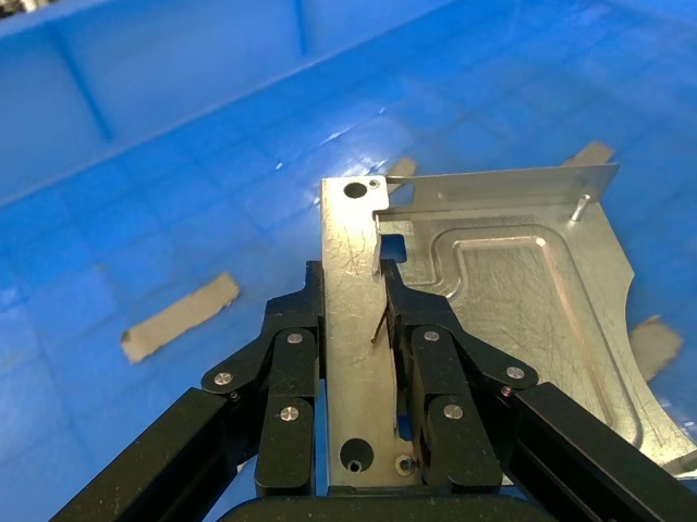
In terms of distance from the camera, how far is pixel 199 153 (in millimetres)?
313

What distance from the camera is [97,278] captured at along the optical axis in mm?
254

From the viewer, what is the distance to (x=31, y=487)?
7.40 inches

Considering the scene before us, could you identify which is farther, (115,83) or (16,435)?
(115,83)

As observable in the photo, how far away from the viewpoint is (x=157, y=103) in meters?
0.307

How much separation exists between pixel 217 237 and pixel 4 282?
0.122 meters

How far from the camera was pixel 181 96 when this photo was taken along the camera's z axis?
12.35 inches

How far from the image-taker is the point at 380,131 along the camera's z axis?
1.061ft

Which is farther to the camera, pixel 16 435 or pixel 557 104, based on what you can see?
pixel 557 104

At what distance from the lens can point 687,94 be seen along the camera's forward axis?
13.39 inches

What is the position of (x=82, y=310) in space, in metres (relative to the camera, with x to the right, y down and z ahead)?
(-0.141, 0.026, 0.242)

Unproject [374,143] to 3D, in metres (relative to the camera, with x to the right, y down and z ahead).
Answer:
(0.017, -0.078, 0.316)

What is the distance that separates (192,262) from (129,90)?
0.122 m

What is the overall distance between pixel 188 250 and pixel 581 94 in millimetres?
288

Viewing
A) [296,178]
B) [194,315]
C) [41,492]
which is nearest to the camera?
[41,492]

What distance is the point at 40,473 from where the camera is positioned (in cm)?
19.2

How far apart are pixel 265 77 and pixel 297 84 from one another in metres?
0.025

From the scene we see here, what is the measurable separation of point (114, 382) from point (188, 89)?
19.9 centimetres

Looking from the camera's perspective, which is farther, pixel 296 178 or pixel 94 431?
pixel 296 178

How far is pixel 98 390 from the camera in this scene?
21.4 centimetres

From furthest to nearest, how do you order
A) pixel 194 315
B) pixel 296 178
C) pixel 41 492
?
pixel 296 178, pixel 194 315, pixel 41 492

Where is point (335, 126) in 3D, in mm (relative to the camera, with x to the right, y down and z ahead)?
(-9, -92, 327)

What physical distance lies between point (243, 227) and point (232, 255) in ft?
0.066
